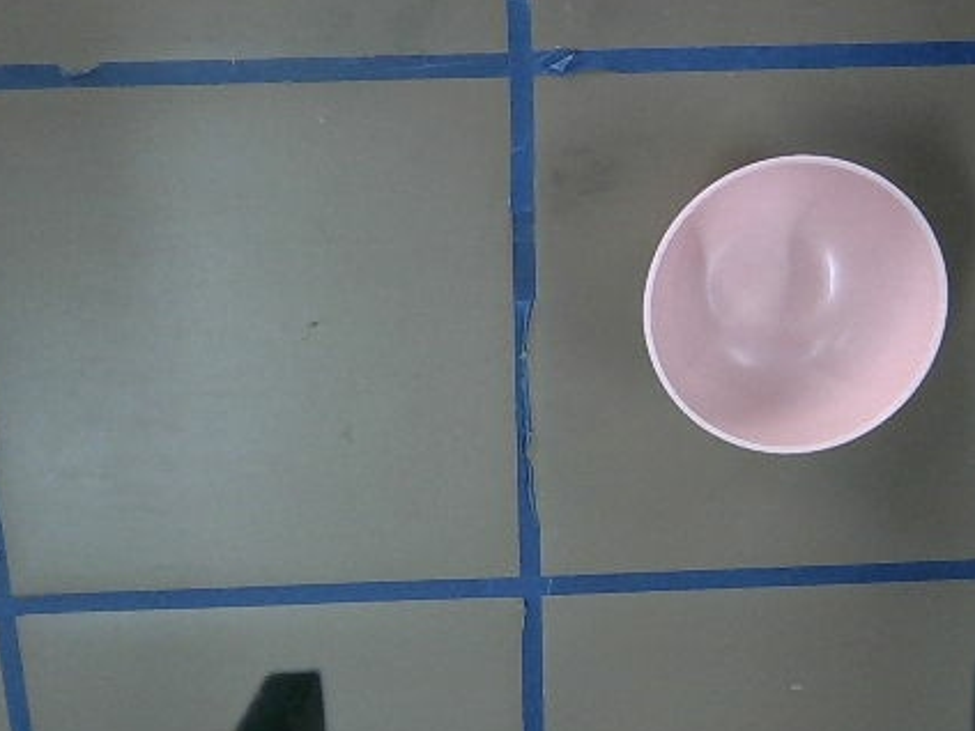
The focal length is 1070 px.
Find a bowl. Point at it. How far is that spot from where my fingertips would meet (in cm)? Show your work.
Where the fingertips would meet: pixel (643, 691), depth ≈ 16.0 cm
Bowl: pixel (796, 286), depth ≈ 46.4 cm
Ahead = object depth − fingertip depth = 46.4 − 16.0 = 30.4 cm
Right of the fingertips ≈ 9.0 cm
Down from the fingertips ≈ -6.7 cm
Distance = √(ahead² + right² + down²) = √(30.4² + 9.0² + (-6.7)²) = 32.4 cm
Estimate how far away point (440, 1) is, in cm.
43.3
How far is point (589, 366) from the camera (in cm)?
47.2
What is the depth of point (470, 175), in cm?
45.0
